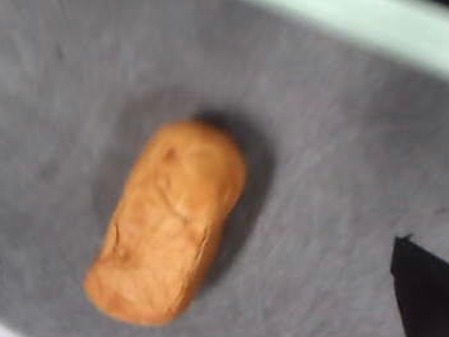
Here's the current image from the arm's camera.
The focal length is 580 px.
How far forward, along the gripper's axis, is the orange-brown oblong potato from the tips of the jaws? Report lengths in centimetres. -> 11 centimeters.
